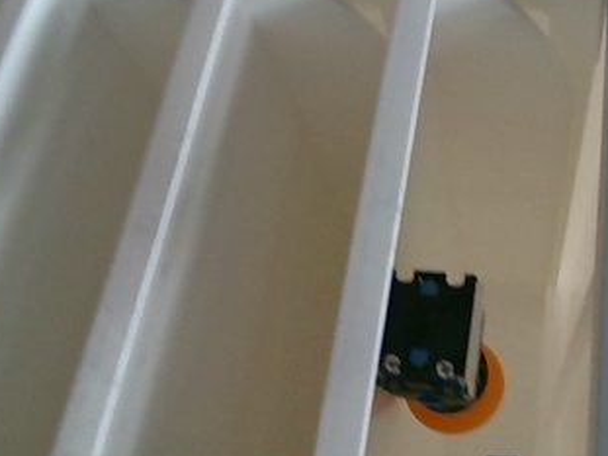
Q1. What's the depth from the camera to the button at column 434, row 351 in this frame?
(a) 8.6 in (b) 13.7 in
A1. (a)

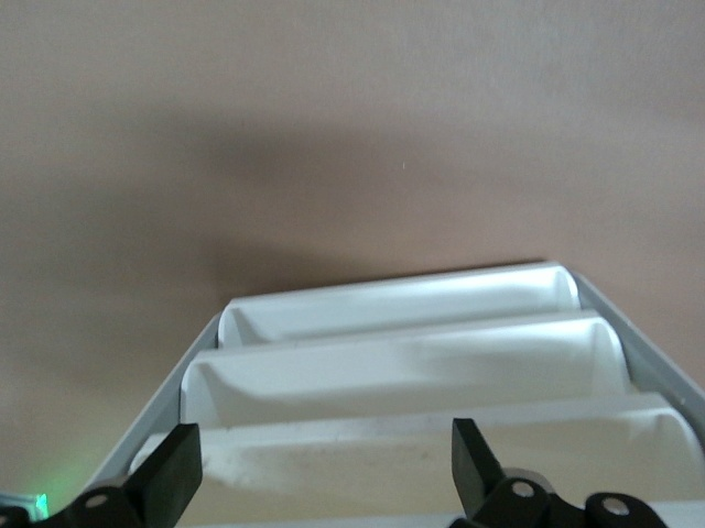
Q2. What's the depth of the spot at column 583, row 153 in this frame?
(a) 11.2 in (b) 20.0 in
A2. (a)

